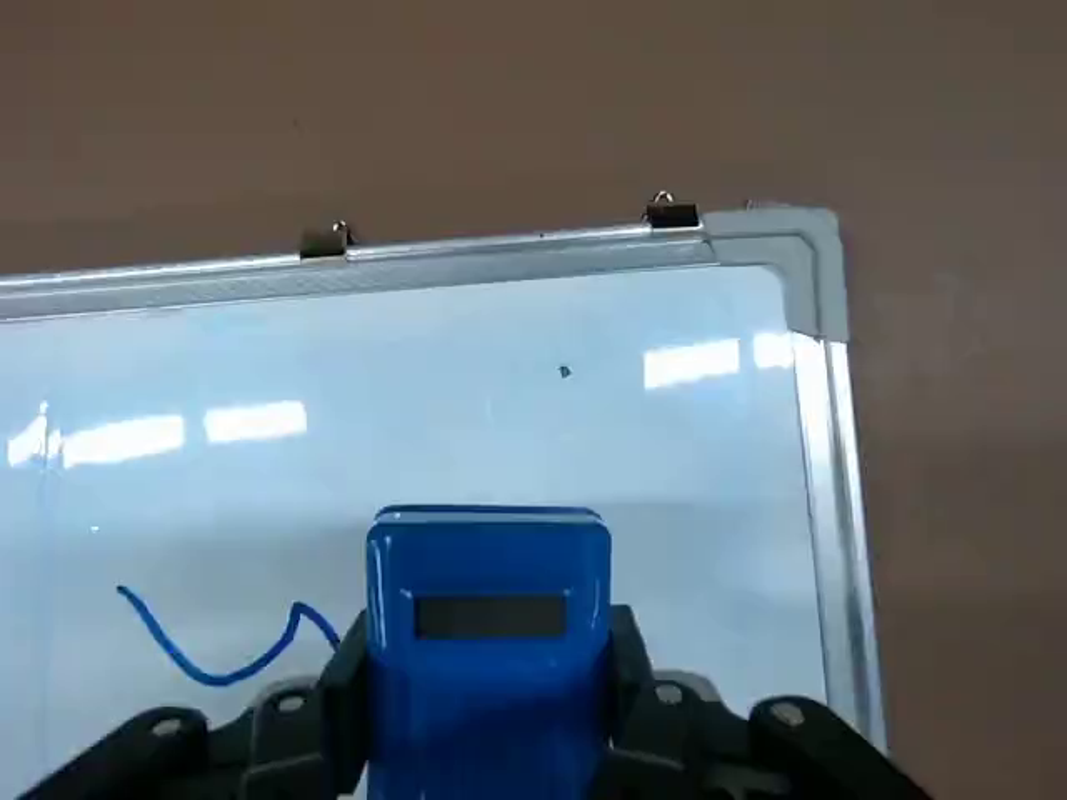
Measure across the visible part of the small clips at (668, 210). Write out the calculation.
True size ≈ 1.7 cm
Edges: (646, 210), (697, 210)
Apparent size = 697 − 646 = 51 px
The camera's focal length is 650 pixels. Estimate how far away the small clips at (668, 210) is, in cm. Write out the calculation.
Distance from the camera = focal length × true size / apparent size = 650 × 1.7 / 51 = 21.7 cm
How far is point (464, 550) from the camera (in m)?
0.130
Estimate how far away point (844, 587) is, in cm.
20.7
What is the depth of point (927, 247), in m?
0.227
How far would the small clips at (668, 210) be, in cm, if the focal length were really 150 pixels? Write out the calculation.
Distance from the camera = focal length × true size / apparent size = 150 × 1.7 / 51 = 5.0 cm
